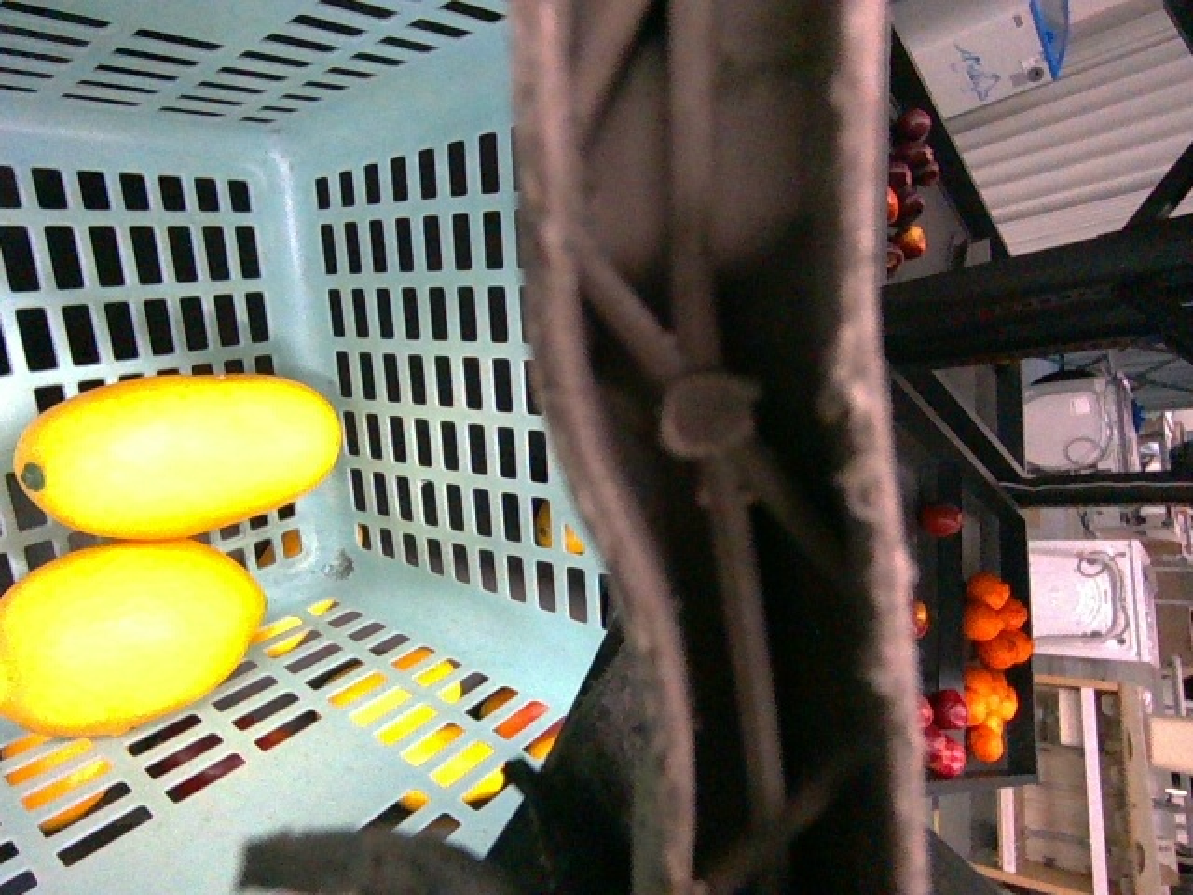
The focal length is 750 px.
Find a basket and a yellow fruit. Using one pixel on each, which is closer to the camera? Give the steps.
Basket: pixel (271, 185), depth: about 30.7 cm
Yellow fruit: pixel (155, 457), depth: about 24.1 cm
Compare the depths: 24.1 < 30.7
Answer: yellow fruit
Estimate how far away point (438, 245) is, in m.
0.28
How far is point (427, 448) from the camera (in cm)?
31.0
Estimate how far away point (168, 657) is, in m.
0.24
